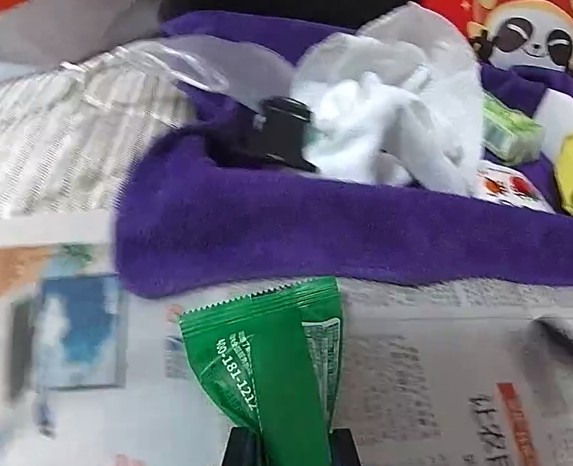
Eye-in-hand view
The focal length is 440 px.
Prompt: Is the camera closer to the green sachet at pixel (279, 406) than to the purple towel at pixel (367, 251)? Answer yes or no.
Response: Yes.

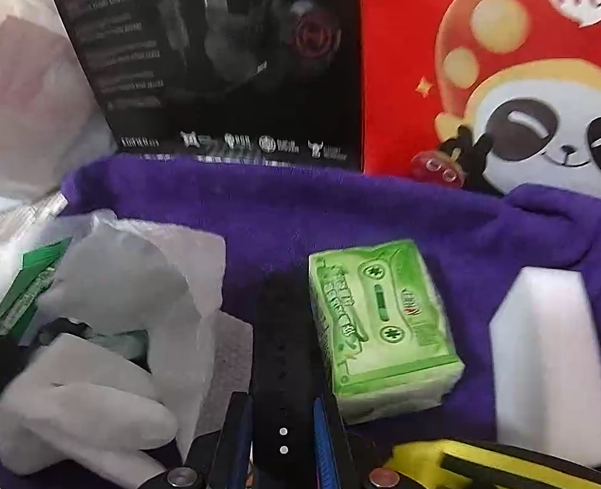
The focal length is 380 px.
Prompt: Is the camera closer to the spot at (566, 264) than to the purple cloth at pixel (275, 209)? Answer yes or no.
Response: Yes.

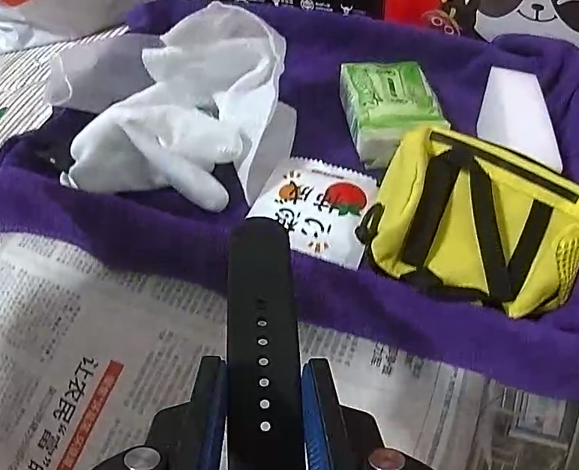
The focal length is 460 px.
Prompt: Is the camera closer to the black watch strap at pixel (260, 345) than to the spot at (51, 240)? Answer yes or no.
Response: Yes.

